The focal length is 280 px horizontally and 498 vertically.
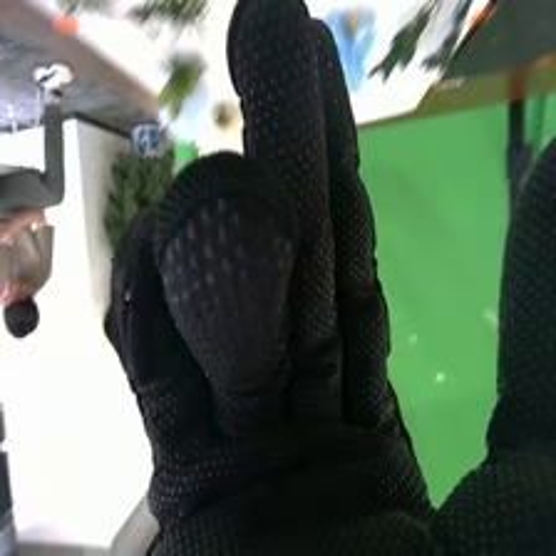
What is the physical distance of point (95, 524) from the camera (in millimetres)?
2753

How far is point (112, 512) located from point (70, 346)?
1006 millimetres

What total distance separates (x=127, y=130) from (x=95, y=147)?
0.40 meters

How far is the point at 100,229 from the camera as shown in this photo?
2799mm

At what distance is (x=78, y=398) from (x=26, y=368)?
54.8 centimetres

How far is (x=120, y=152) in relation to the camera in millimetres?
3050

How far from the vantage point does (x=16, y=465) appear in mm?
2779

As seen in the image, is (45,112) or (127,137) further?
(127,137)

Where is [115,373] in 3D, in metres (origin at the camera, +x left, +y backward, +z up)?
(1.694, -2.854, -0.563)

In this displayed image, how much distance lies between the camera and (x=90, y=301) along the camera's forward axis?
8.804 feet

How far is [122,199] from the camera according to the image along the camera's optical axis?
2940 millimetres

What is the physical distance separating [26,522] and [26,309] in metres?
1.60

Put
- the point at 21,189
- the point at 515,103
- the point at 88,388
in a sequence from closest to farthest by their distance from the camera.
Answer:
the point at 515,103
the point at 21,189
the point at 88,388

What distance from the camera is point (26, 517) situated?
279.8 cm

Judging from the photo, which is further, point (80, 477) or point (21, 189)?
point (80, 477)

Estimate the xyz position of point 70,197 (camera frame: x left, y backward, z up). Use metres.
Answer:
(1.999, -2.644, 0.421)

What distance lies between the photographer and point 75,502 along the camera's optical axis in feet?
9.04

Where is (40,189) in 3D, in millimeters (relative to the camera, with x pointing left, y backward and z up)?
(1684, -1951, 340)

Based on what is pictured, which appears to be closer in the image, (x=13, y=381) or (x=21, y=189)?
(x=21, y=189)

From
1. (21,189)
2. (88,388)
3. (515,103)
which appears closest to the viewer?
(515,103)

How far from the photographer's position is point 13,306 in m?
2.02

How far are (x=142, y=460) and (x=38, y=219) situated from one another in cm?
174.2

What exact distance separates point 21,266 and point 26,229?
15.7cm
